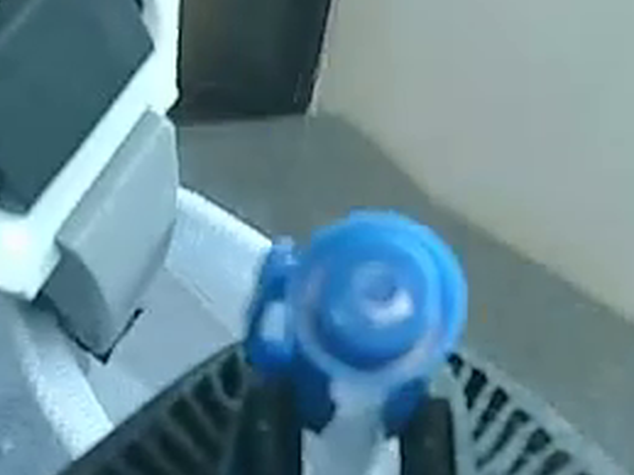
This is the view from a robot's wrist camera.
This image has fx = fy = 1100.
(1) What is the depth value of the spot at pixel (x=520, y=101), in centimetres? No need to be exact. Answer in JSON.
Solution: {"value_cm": 66}
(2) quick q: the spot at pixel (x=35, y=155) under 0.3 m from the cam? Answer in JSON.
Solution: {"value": true}
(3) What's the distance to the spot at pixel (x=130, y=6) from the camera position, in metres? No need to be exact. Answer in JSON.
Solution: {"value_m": 0.17}
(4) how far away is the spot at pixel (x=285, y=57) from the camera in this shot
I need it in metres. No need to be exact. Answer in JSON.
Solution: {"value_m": 0.81}
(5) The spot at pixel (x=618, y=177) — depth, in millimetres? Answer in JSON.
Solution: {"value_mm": 604}
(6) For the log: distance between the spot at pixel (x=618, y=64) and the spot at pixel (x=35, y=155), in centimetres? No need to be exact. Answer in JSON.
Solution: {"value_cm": 49}
